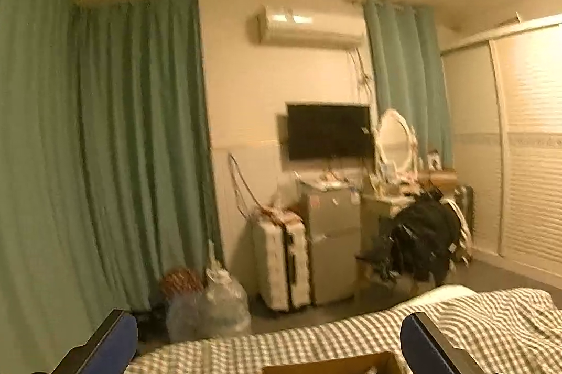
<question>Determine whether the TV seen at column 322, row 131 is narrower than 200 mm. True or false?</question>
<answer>False.</answer>
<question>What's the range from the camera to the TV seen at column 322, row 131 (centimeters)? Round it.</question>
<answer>I'd estimate 237 cm.</answer>
